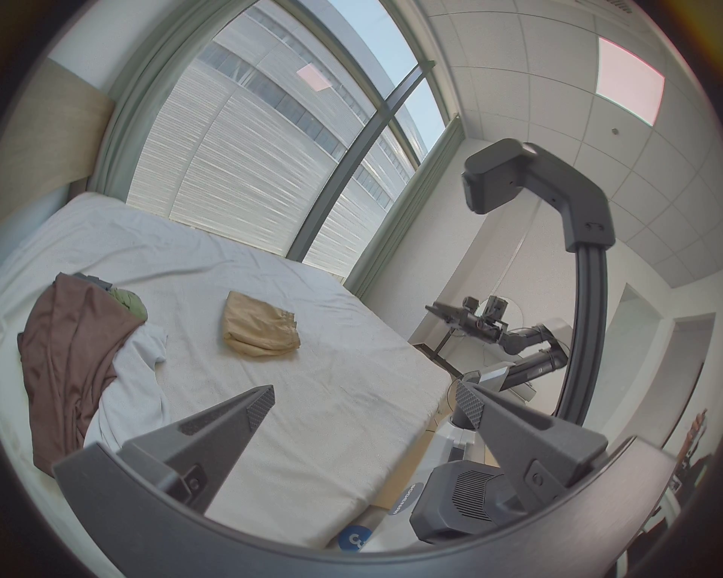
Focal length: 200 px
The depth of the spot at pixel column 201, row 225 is 1044mm.
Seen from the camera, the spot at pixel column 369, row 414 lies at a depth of 513mm.
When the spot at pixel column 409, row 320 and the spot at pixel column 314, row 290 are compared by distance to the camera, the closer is the spot at pixel column 314, row 290.
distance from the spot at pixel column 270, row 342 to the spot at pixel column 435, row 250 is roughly 2067mm
